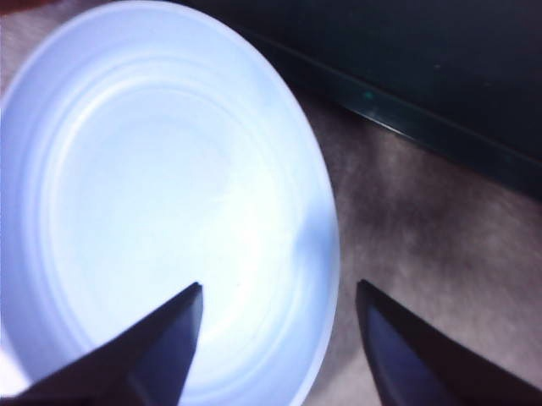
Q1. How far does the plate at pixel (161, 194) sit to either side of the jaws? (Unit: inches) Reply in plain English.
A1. The arm's lateral step to align the jaws with the plate at pixel (161, 194) is 2.2 inches left.

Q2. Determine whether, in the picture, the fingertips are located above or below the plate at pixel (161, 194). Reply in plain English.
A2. The fingertips appear below the plate at pixel (161, 194) in the picture.

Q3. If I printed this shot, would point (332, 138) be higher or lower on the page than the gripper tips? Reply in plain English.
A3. Point (332, 138) is higher in the shot.

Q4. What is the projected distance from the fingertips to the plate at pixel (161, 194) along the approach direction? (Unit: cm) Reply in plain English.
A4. Only counting the approach direction, the plate at pixel (161, 194) is forward of the fingertip plane by 6.5 centimeters.

